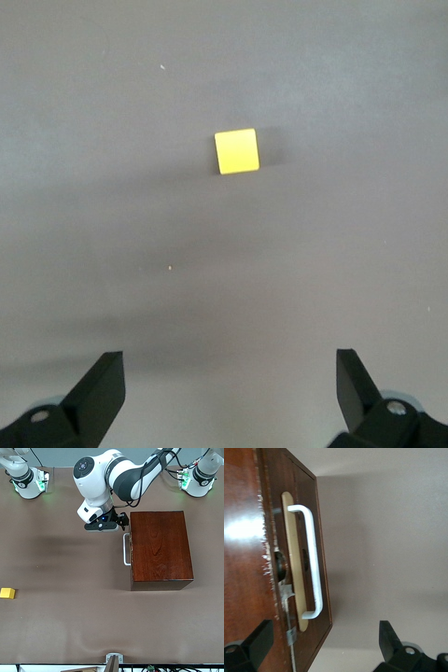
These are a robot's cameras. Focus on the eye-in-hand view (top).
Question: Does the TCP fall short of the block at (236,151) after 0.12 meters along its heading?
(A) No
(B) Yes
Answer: B

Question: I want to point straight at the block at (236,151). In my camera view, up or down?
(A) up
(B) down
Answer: A

